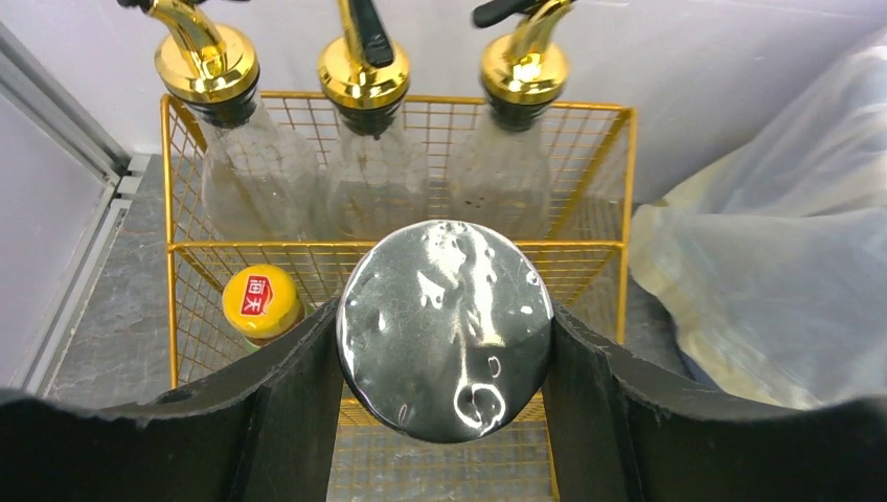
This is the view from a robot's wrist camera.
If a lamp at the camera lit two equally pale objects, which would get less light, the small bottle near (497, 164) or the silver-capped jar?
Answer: the small bottle
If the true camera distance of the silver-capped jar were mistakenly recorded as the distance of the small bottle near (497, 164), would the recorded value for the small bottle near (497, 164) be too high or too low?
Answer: too low
